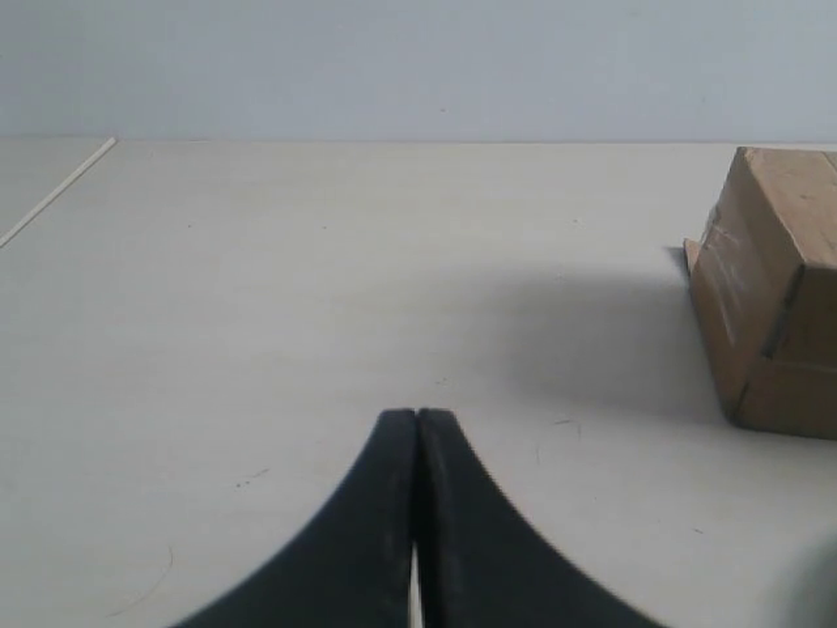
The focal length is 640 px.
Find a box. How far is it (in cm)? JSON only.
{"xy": [765, 258], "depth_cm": 32.0}
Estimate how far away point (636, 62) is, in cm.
59.9
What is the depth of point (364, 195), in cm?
56.9
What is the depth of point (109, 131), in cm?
67.7
